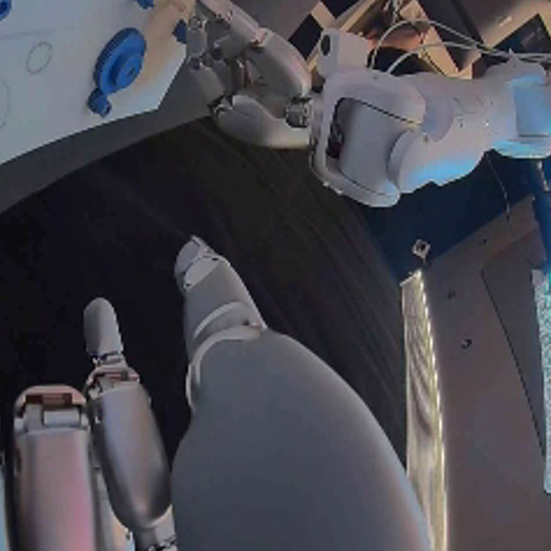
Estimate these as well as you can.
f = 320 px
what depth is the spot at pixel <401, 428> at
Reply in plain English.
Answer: Somewhere near 1.75 meters.
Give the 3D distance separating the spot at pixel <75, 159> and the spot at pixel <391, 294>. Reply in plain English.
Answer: Looks like 2.77 meters.
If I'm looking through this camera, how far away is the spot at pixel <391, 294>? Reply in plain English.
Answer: It's roughly 2.78 meters from the lens.
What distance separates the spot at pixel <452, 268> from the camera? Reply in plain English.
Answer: It's about 2.89 meters away.
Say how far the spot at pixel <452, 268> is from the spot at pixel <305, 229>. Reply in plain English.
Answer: About 1.84 meters.
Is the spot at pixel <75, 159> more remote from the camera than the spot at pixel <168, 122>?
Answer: no
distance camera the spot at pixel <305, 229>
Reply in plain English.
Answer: Somewhere near 1.86 meters.
